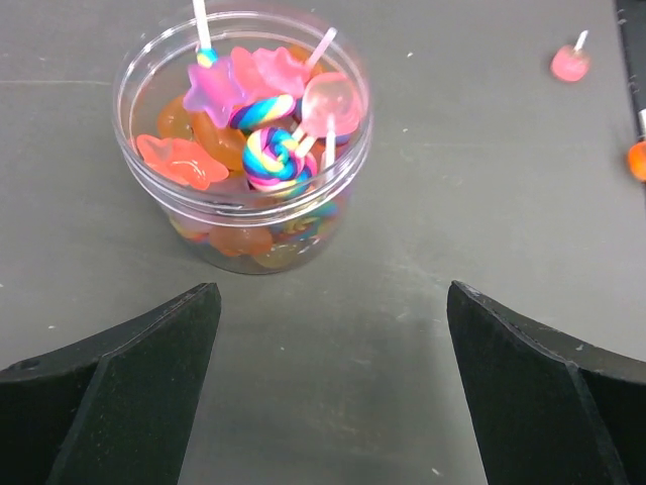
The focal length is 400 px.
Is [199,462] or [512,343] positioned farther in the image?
[199,462]

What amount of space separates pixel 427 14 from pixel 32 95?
8.88 inches

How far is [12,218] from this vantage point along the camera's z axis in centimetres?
16.4

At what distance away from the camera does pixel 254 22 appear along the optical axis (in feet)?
0.466

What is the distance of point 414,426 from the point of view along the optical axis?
14.7 centimetres

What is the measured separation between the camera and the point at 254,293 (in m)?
0.162

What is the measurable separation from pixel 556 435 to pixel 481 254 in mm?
112

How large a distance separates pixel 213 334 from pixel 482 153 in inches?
6.26

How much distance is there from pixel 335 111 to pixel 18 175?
0.145 metres

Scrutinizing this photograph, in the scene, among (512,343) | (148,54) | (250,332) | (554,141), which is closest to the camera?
(512,343)

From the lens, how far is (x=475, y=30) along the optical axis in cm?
24.4

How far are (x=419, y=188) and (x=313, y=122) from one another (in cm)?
7.5

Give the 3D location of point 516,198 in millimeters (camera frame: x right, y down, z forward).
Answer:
(93, -22, 194)

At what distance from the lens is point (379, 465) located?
0.462ft

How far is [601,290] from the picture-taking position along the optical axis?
17.8 centimetres

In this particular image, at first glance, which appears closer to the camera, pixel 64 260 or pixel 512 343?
pixel 512 343

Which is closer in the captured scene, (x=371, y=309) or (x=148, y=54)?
(x=148, y=54)

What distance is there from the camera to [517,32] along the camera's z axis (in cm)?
24.7

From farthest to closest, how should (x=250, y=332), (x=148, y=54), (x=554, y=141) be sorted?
(x=554, y=141), (x=250, y=332), (x=148, y=54)

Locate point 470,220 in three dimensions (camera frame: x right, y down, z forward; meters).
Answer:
(0.068, -0.011, 0.187)

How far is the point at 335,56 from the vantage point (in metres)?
0.144

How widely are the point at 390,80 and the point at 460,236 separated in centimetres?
9.9

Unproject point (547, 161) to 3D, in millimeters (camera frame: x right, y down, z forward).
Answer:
(116, -43, 206)
